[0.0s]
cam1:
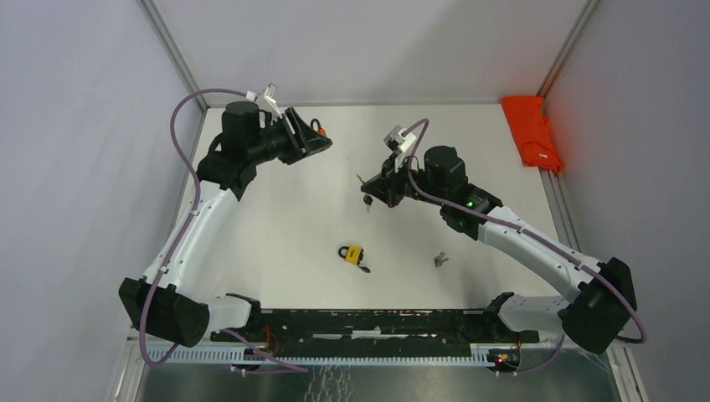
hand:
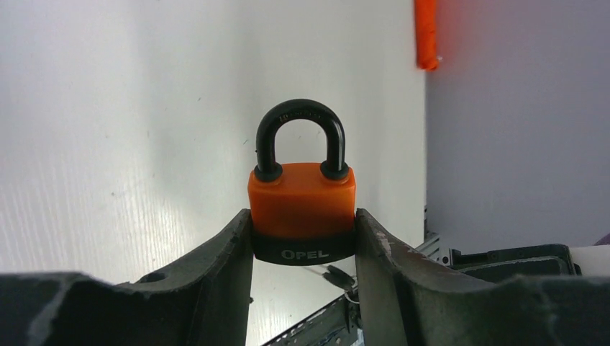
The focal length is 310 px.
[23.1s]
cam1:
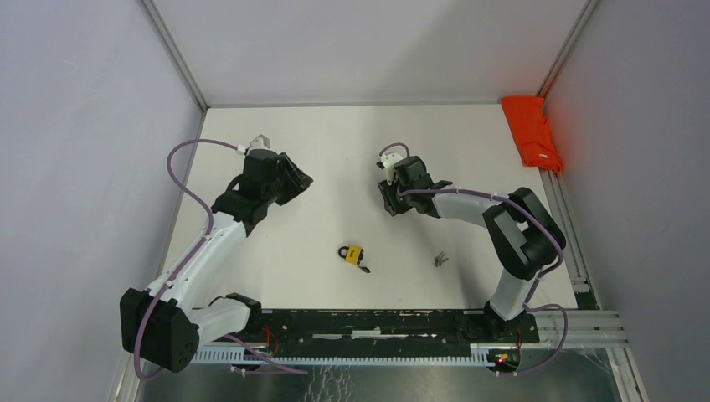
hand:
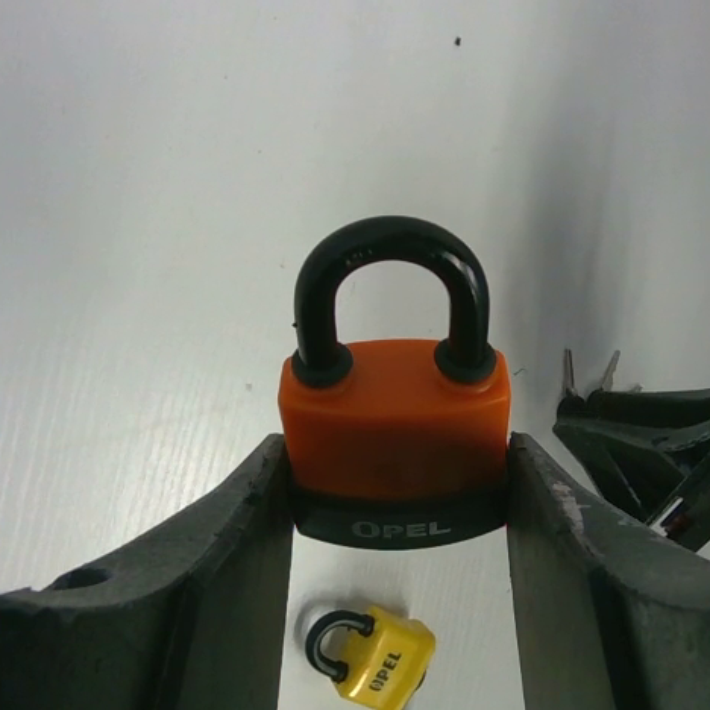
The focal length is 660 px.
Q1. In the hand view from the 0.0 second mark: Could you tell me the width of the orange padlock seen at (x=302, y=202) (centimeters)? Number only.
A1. 4.1

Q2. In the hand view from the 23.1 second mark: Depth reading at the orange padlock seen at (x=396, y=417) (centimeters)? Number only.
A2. 11.9

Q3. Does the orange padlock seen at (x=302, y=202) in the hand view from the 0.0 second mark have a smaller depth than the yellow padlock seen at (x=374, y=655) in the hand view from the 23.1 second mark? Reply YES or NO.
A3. YES

